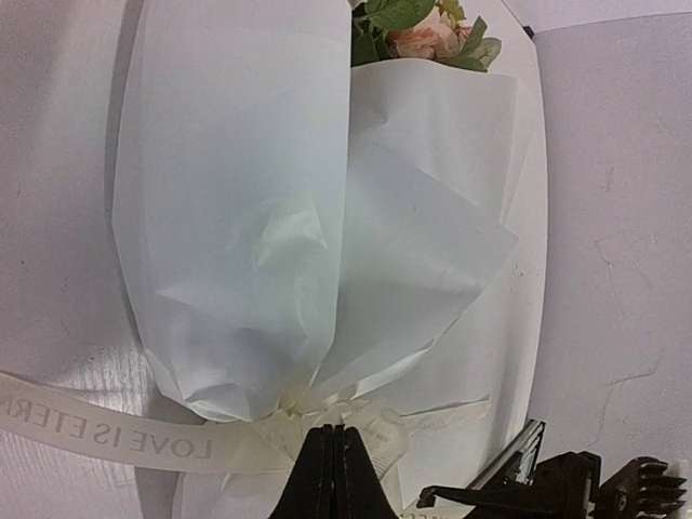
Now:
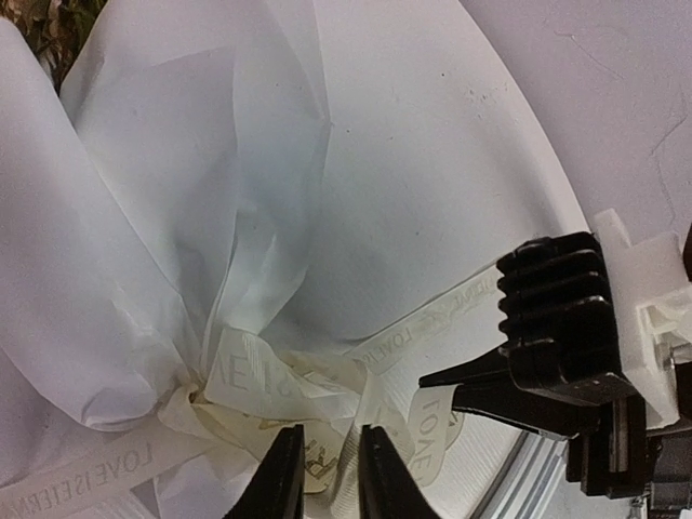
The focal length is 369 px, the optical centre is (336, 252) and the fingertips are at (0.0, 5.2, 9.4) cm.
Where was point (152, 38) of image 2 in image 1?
[431, 139]
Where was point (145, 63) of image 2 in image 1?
[413, 158]
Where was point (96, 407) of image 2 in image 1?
[212, 395]
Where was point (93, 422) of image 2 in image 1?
[200, 406]
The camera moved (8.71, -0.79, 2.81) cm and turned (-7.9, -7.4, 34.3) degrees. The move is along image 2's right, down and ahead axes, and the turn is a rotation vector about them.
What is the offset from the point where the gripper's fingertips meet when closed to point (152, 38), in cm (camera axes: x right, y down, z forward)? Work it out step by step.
Same point in image 1: (431, 139)
Lens distortion: too large to triangulate
Depth ≈ 11.1 cm
Right of the camera ≈ -6.9 cm
Down from the camera ≈ -8.1 cm
Offset = (right, down, depth) − fingertips = (-6.9, -8.1, 11.1) − (0.0, 5.2, 9.4) = (-6.9, -13.3, 1.7) cm
Would closing now pinch that exact spot? no
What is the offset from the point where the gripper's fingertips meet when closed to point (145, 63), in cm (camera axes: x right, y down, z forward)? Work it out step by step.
Same point in image 1: (413, 158)
Lens distortion: too large to triangulate
Depth ≈ 11.0 cm
Right of the camera ≈ -7.0 cm
Down from the camera ≈ -6.9 cm
Offset = (right, down, depth) − fingertips = (-7.0, -6.9, 11.0) − (0.0, 5.2, 9.4) = (-7.0, -12.1, 1.6) cm
Would closing now pinch that exact spot? no
